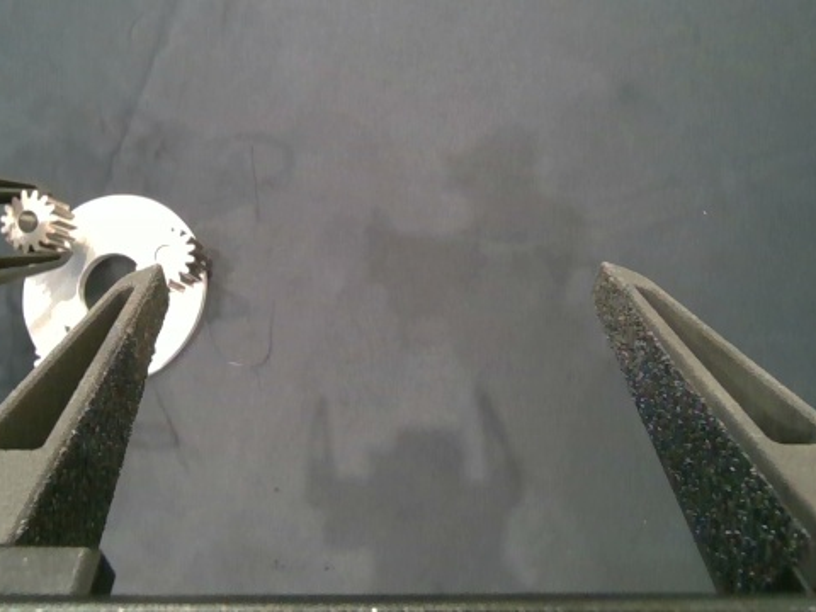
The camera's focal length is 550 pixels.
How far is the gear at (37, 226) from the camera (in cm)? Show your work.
True span ≈ 4.0 cm
Opposite edges: (36, 190), (39, 250)
Apparent span = √((39 - 36)² + (250 - 190)²) = 60 px
Distance = focal length · true span / apparent span = 550 · 4.0 / 60 = 36.7 cm
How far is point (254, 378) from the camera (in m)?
0.376
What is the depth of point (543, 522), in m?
0.334
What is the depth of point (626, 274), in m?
0.118
